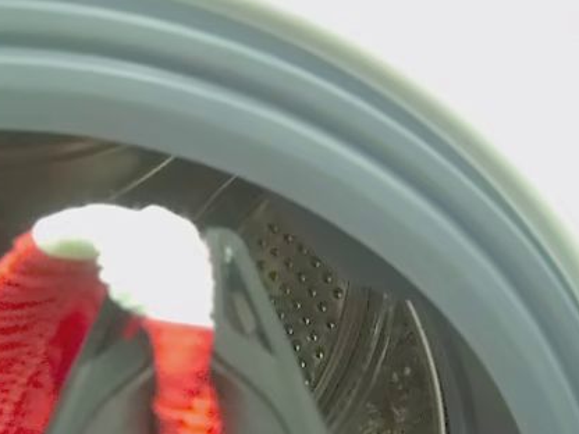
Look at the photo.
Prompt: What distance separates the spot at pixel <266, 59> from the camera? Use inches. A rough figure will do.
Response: about 5 in

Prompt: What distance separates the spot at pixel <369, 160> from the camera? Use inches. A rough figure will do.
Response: about 5 in

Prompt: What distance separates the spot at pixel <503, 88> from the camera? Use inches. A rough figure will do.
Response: about 6 in

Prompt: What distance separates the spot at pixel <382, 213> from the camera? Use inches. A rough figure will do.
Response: about 6 in

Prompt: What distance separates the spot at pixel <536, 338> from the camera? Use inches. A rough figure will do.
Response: about 6 in

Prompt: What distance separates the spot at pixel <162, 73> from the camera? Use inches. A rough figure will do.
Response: about 5 in

